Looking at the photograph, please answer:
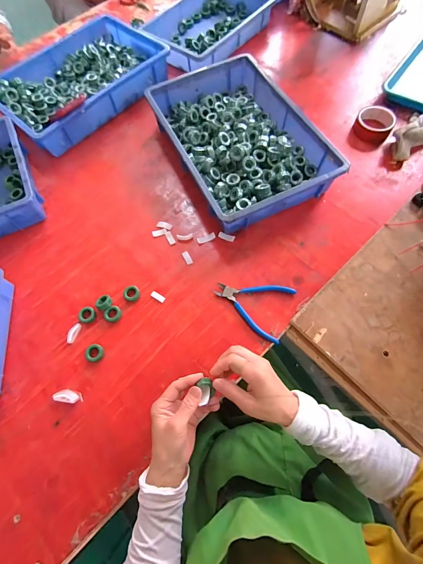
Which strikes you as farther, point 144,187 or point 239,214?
point 144,187

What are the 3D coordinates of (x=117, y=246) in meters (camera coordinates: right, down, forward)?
(-0.203, -0.077, 0.589)

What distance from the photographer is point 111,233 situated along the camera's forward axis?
60.0cm

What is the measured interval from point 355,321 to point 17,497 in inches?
24.49

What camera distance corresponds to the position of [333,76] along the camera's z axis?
2.578 feet

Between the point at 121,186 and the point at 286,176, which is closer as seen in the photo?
the point at 286,176

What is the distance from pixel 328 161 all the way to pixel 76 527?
78.9 cm

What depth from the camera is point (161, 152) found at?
2.267 ft

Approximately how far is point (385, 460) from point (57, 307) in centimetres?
59.1

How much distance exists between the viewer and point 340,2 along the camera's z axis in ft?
3.004

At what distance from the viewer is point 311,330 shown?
1.607ft

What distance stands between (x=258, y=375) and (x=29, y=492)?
0.405 meters

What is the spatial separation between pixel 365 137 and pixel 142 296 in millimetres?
655

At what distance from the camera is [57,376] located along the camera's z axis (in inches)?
19.16

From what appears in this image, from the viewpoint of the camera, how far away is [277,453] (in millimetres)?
464

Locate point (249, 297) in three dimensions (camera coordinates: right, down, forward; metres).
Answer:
(0.075, 0.030, 0.531)

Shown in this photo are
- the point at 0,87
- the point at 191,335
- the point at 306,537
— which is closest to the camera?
the point at 306,537

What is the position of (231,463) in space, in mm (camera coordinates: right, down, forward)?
(34, 298, 449)

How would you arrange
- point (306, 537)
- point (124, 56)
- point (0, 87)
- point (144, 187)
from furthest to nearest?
point (124, 56) > point (0, 87) > point (144, 187) > point (306, 537)

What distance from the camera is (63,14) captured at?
1.123 meters

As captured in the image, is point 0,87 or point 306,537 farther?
point 0,87

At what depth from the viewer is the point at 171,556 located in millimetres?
353

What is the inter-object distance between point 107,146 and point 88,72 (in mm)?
259
